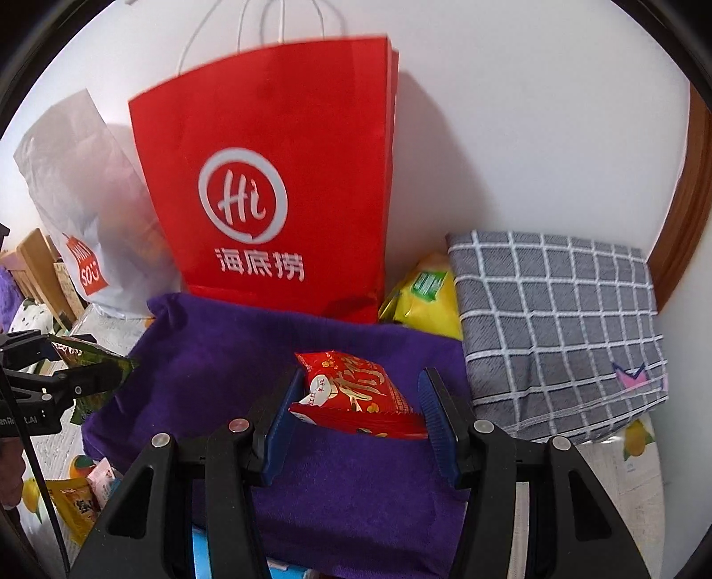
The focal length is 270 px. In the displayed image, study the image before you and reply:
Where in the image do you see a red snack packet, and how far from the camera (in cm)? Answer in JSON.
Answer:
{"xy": [356, 392], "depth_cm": 9.8}

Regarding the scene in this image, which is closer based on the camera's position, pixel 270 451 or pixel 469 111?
pixel 270 451

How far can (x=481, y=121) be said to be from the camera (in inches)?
8.63

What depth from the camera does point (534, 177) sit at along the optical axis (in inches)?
9.70

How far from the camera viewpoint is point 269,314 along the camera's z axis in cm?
26.6

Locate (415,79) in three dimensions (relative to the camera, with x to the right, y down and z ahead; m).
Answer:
(0.052, -0.220, 0.199)

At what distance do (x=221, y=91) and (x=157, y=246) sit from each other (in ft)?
0.689

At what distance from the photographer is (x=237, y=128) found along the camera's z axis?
0.494 ft

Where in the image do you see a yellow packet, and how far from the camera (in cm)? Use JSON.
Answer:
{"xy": [423, 299], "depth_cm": 26.6}

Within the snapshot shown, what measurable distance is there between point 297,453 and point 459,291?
0.206 meters

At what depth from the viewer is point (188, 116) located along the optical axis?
0.464ft

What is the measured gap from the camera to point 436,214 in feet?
0.980

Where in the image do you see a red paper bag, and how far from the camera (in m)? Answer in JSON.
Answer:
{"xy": [276, 187], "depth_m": 0.182}

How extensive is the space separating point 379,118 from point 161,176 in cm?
19.4

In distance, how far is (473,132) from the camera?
229 millimetres

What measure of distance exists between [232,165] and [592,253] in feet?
1.301

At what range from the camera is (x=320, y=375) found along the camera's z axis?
0.332ft

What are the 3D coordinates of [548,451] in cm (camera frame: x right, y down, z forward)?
(5.4, 4.3, 5.7)

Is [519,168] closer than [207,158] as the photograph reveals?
No

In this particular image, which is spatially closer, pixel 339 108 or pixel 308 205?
pixel 339 108

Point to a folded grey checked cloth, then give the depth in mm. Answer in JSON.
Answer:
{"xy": [561, 325], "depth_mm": 235}
